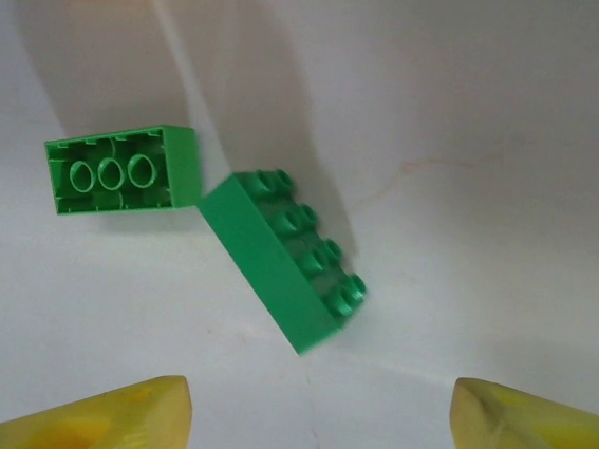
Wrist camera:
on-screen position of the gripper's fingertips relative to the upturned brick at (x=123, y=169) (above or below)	below
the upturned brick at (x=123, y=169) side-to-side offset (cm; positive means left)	8
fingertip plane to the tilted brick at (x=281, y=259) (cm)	5
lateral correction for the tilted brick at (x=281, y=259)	left
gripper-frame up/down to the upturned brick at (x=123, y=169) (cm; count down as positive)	-3
